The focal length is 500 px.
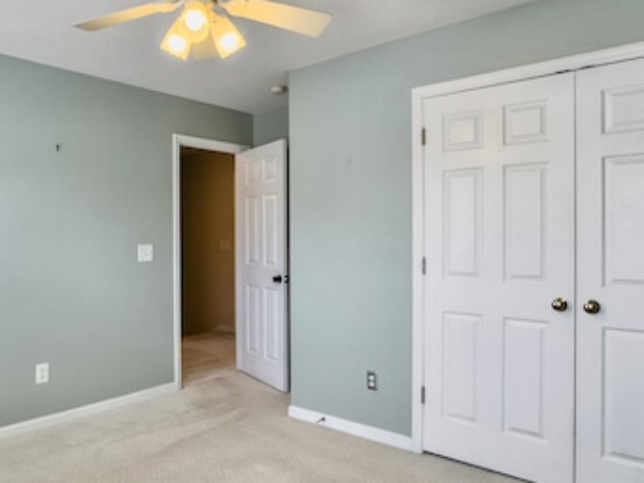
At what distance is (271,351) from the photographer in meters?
4.25

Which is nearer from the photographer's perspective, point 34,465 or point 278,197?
point 34,465

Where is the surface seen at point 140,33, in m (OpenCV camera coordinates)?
(-1.03, -1.17, 2.65)

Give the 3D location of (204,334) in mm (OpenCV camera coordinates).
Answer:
(-1616, 1242, 6478)

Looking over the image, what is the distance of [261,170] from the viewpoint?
14.1ft

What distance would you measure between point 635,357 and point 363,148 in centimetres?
176

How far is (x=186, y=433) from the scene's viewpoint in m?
3.10

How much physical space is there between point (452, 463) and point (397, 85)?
2.19m

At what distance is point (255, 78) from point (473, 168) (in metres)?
1.71

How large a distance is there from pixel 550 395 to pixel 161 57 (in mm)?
2923

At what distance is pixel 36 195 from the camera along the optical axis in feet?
10.0

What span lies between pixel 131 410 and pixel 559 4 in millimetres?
3584

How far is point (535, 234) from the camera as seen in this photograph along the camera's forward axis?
2685 mm

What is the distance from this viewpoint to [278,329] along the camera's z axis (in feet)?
13.7

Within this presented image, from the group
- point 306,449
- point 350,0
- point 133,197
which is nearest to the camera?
point 350,0

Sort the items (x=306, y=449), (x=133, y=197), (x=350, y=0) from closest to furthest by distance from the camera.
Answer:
(x=350, y=0), (x=306, y=449), (x=133, y=197)

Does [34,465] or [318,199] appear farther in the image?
[318,199]

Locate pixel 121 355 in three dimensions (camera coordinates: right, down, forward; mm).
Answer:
(-1525, 855, 3550)

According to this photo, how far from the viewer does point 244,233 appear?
451cm

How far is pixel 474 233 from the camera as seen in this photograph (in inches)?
112

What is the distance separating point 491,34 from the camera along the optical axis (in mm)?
2784

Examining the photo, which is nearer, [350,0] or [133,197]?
[350,0]

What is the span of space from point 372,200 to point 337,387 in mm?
1247
